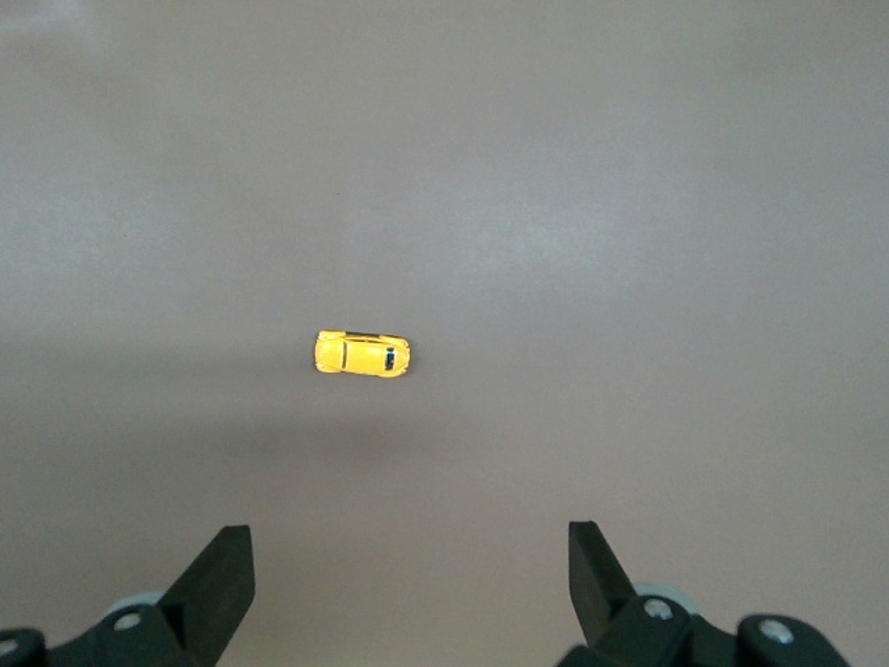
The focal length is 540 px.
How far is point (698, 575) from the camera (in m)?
0.640
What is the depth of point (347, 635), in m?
0.654
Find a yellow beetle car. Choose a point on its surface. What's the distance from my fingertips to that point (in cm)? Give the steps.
Where the fingertips would meet: pixel (412, 531), depth ≈ 16.4 cm
Yellow beetle car: pixel (378, 355), depth ≈ 58.6 cm
Ahead = object depth − fingertip depth = 58.6 − 16.4 = 42.2 cm
Right of the fingertips ≈ -6.5 cm
Down from the fingertips ≈ -3.9 cm
Distance = √(ahead² + right² + down²) = √(42.2² + (-6.5)² + (-3.9)²) = 42.9 cm
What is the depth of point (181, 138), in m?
0.595
